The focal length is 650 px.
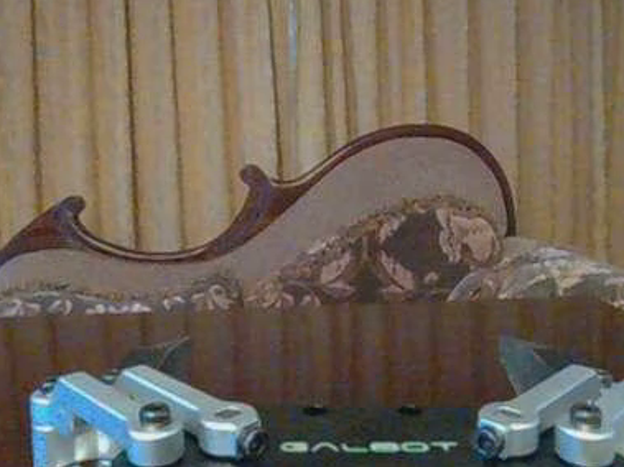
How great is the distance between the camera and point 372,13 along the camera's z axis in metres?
2.454

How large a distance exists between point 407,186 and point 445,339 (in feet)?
4.169

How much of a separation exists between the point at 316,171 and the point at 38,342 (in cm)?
136.7

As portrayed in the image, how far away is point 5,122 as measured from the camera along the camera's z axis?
2.451 metres

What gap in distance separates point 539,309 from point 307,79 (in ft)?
5.986

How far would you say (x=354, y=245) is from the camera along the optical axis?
1742mm

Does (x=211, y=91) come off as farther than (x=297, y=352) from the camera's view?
Yes

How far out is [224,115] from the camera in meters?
2.467

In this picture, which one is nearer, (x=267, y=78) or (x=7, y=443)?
(x=7, y=443)

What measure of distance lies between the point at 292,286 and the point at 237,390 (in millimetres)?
1170

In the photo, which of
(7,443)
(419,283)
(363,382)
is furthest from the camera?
(419,283)

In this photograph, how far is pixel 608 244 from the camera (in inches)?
100.66

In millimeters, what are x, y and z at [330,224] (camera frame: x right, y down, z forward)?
(55, -28, 1926)

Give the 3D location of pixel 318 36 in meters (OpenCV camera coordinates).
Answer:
(0.026, -0.755, 2.433)

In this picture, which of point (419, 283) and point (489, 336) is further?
point (419, 283)

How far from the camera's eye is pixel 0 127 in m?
2.454

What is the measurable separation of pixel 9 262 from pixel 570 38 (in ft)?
7.184

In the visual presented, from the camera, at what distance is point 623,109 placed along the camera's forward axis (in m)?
2.527

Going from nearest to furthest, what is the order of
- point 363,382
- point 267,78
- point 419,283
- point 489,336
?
point 363,382 → point 489,336 → point 419,283 → point 267,78

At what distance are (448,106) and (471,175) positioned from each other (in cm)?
64.6

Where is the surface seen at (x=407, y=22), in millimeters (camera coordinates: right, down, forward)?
(373, -826, 2470)

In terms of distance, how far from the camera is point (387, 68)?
2491mm

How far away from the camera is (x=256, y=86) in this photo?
243.1 cm
